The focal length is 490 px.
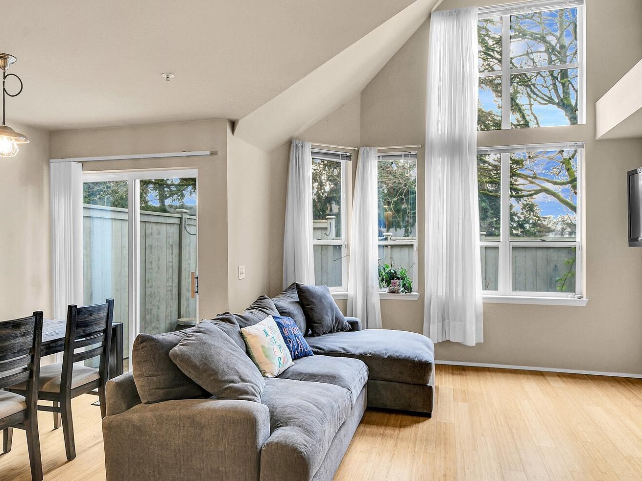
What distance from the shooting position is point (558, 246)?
5.09 meters

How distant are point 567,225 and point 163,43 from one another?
4.28 meters

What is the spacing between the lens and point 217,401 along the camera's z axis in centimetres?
231

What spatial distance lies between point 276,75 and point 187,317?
2171mm

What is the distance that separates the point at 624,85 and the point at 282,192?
3.16 metres

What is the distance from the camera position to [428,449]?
309 centimetres

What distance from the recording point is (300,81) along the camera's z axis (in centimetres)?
358

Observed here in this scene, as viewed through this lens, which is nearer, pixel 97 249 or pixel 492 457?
pixel 492 457

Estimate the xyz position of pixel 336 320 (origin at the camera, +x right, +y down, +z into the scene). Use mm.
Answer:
(142, 740, 4532)

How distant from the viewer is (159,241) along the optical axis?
4.22 meters

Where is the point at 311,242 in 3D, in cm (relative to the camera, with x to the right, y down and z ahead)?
(-10, 2, 505)

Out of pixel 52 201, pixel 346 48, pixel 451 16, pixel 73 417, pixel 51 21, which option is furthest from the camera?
pixel 451 16

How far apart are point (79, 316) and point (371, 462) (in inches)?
76.7

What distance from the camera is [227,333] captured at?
2.89 m

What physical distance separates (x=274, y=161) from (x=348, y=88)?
3.43 ft

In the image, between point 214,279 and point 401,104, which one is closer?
point 214,279

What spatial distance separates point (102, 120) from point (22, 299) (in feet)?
5.46

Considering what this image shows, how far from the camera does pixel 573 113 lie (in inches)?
199

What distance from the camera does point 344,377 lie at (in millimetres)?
3178

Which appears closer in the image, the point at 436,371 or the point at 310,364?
the point at 310,364

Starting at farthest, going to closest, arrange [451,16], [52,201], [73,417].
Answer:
[451,16] → [52,201] → [73,417]

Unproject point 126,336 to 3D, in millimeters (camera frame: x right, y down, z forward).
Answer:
(-1750, 865, 4316)

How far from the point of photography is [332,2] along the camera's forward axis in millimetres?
2399
